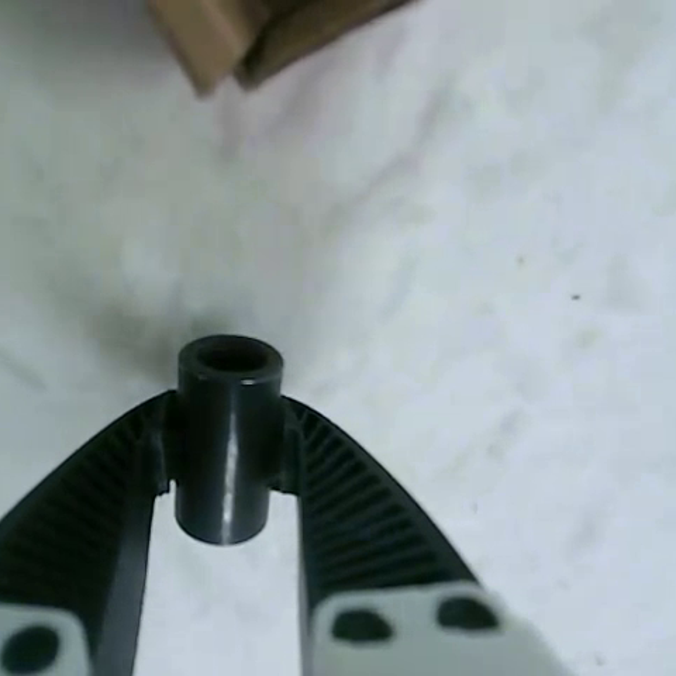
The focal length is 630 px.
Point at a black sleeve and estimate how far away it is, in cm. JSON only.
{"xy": [231, 451], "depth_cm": 11.6}
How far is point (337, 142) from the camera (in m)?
0.114
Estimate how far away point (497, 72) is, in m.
0.109
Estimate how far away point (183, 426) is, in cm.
12.0
